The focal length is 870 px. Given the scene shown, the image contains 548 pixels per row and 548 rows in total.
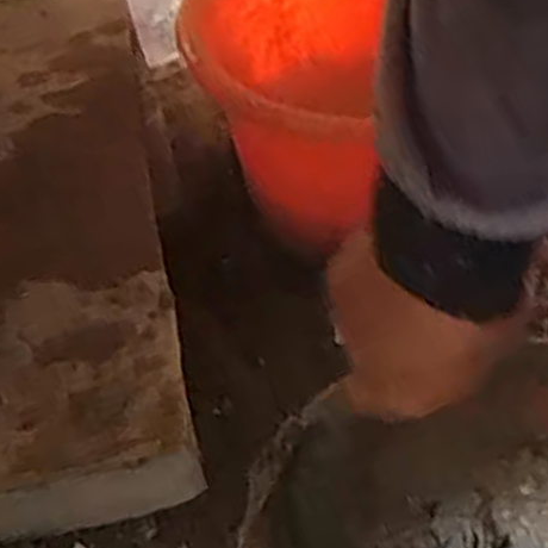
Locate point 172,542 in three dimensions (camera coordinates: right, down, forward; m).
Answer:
(-0.068, 0.180, 0.575)

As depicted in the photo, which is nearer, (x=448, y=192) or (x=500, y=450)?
(x=448, y=192)

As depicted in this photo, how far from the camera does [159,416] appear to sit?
49.1cm

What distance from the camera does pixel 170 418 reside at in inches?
19.30

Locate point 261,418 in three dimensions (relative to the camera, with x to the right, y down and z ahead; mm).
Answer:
(-9, 104, 625)

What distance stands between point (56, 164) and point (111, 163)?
0.04m

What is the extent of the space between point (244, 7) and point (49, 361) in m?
0.37

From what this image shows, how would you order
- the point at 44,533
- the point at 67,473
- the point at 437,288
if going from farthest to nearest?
the point at 44,533 → the point at 67,473 → the point at 437,288

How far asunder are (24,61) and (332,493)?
0.41 metres

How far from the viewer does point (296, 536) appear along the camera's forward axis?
50.7 cm

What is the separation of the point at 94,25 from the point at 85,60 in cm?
4.2

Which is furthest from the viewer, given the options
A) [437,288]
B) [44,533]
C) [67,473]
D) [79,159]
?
[79,159]

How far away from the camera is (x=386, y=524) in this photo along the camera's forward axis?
0.51 meters

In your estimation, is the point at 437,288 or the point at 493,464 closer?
the point at 437,288

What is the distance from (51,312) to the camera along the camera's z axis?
1.769 ft

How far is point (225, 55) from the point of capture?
74.1cm

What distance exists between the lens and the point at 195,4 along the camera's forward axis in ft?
2.26

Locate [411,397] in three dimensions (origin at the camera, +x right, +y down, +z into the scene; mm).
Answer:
(62, 55, 390)

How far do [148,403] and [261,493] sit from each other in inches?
3.38

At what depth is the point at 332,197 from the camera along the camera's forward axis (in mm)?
616

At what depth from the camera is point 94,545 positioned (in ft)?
1.86

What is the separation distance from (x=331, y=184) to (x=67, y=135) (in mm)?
195

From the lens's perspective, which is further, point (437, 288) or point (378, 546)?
point (378, 546)
